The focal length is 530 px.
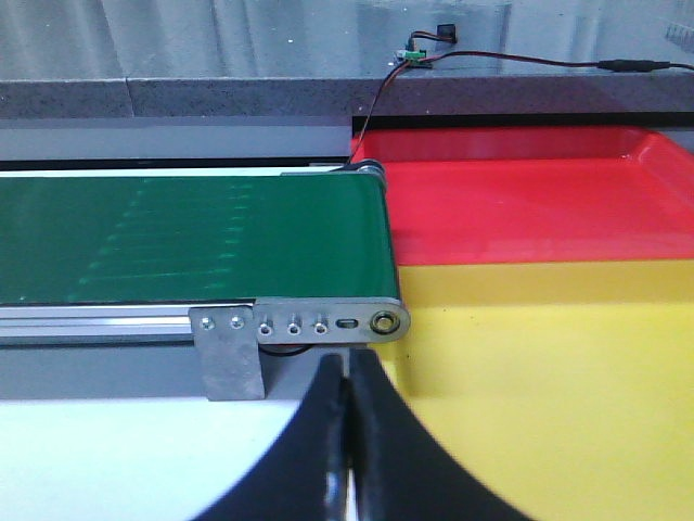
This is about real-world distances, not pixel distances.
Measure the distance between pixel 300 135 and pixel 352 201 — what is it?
0.766ft

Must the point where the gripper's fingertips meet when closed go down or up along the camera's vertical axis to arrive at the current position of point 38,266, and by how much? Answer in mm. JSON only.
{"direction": "up", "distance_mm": 22}

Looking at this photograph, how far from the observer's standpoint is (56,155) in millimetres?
587

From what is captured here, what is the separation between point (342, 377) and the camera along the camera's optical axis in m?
0.099

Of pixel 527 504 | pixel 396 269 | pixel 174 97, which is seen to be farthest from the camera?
pixel 174 97

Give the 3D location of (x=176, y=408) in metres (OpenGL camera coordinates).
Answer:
(-0.096, -0.092, -0.309)

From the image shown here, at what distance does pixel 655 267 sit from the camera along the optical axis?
36.9cm

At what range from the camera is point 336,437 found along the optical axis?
80mm

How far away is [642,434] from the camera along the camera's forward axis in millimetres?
286

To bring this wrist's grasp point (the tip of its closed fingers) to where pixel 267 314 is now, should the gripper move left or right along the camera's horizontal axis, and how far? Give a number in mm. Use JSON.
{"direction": "left", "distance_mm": 43}

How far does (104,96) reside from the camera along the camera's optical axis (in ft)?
1.744

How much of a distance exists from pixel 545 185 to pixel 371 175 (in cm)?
22.2

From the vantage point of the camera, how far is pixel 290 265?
30.5 centimetres

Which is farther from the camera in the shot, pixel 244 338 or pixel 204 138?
pixel 204 138

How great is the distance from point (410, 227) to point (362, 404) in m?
0.385

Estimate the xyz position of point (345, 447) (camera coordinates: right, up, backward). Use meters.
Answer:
(0.000, -0.030, -0.081)

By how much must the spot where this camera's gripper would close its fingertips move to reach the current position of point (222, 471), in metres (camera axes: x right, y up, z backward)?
(-0.065, -0.082, -0.158)

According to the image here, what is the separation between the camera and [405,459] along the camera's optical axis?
7.3 centimetres

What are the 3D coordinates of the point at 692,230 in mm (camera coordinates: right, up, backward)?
(296, 15, -457)

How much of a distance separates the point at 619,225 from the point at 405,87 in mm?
235

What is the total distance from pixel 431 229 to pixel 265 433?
9.39 inches

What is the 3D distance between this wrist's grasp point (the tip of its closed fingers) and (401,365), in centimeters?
22.1

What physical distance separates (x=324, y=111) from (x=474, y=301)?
0.269 meters

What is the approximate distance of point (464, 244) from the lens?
44.3 centimetres

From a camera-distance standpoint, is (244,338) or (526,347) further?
(526,347)

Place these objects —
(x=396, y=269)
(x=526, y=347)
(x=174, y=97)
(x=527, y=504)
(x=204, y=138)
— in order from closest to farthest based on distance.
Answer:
(x=527, y=504)
(x=396, y=269)
(x=526, y=347)
(x=174, y=97)
(x=204, y=138)

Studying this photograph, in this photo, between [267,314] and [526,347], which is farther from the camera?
[526,347]
